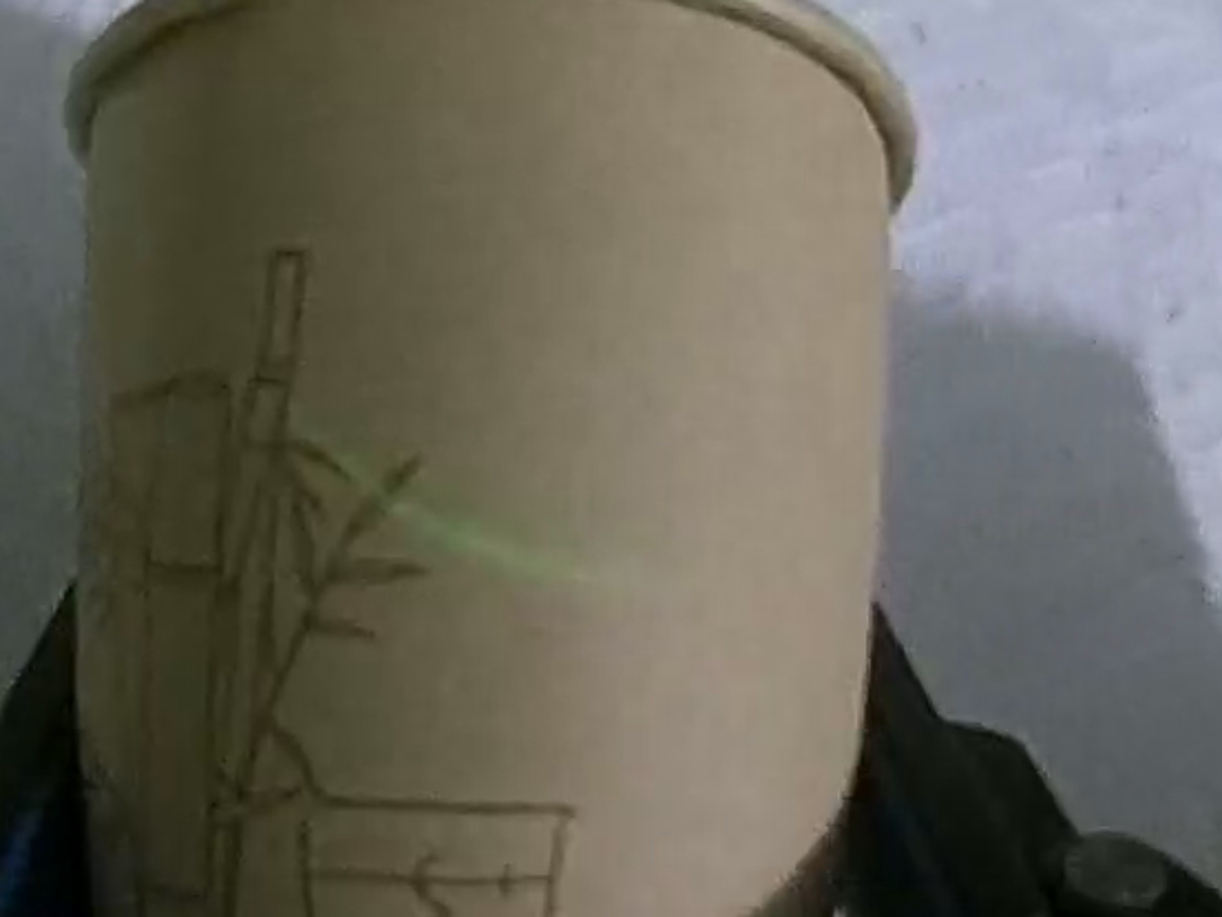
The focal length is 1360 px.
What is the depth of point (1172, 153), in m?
0.29
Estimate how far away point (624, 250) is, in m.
0.08
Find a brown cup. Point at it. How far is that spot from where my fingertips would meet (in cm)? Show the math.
Where the fingertips would meet: pixel (460, 610), depth ≈ 13.1 cm
Brown cup: pixel (482, 250), depth ≈ 8.3 cm
Ahead = object depth - fingertip depth = 8.3 - 13.1 = -4.8 cm
Right of the fingertips ≈ 0.1 cm
Down from the fingertips ≈ -3.5 cm
Total distance = sqrt(ahead^2 + right^2 + down^2) = sqrt((-4.8)^2 + 0.1^2 + (-3.5)^2) = 5.9 cm
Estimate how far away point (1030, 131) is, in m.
0.27
